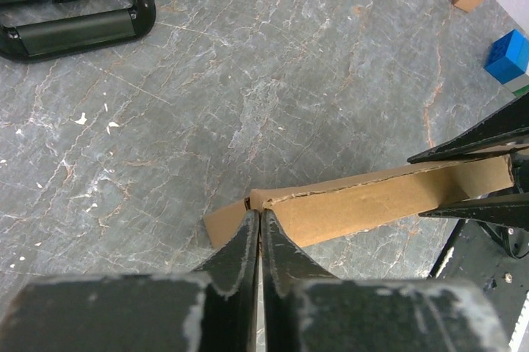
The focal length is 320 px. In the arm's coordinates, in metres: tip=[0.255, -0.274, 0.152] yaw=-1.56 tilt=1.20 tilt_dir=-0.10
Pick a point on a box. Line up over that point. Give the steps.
Box: pixel (329, 209)
Going straight down, the gripper lands at: (216, 244)
Error right in the image ≈ 0.040 m
Error up in the image ≈ 0.008 m
Image right, in the arm's axes = (cos(yaw), sin(yaw)) = (cos(-1.56), sin(-1.56)) = (0.011, -1.000)
Image up, in the arm's axes = (-sin(yaw), cos(yaw)) = (1.000, 0.011)
Move = error right × image right + error up × image up = 0.040 × (0.011, -1.000) + 0.008 × (1.000, 0.011) = (0.008, -0.040) m
New position = tip + move = (0.255, -0.274) + (0.008, -0.040) = (0.263, -0.314) m
Distance to move = √(0.008² + (-0.040)²) = 0.041 m
Lined up to begin with (within 0.02 m)? 0.041 ≥ 0.02, so no
